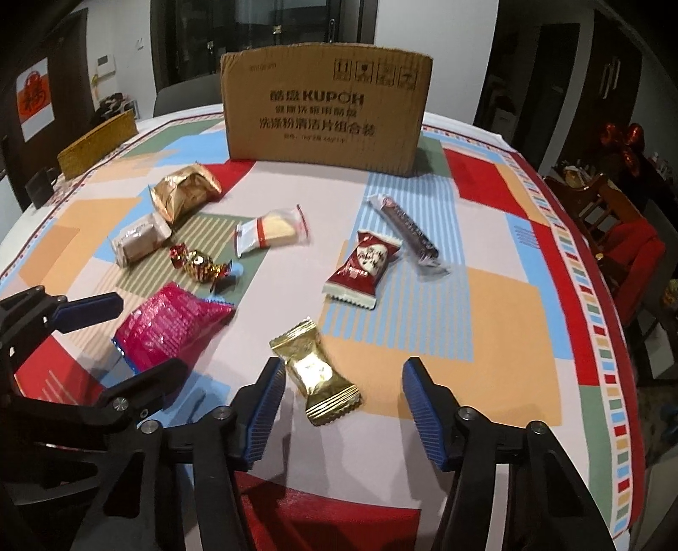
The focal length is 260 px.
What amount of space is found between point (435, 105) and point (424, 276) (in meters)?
1.381

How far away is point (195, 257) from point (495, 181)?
395mm

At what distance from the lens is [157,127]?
511mm

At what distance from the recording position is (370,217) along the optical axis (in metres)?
0.229

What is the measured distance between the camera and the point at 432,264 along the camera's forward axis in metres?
0.186

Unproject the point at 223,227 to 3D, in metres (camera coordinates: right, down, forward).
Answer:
(-0.107, -0.058, 0.213)

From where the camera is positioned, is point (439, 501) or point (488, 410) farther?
point (488, 410)

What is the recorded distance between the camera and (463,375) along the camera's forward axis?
143mm

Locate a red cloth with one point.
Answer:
(627, 242)

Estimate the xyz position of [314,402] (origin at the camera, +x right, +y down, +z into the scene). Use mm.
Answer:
(-14, 56, 124)

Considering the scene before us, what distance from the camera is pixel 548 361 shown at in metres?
0.148

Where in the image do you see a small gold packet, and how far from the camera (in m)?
(316, 373), 0.133 m

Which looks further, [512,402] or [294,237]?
[294,237]

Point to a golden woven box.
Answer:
(98,142)

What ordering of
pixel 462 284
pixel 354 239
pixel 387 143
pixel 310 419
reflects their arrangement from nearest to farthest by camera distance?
1. pixel 310 419
2. pixel 462 284
3. pixel 354 239
4. pixel 387 143

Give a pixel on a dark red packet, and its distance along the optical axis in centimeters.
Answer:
(365, 265), 16.8 centimeters

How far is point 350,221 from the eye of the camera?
0.225 metres

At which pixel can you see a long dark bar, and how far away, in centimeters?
(407, 227), 19.8 centimeters

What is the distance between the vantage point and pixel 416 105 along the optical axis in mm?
205

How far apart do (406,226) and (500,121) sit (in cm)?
354.1

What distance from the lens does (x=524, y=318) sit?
0.561ft

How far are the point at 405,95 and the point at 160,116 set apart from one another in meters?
0.986
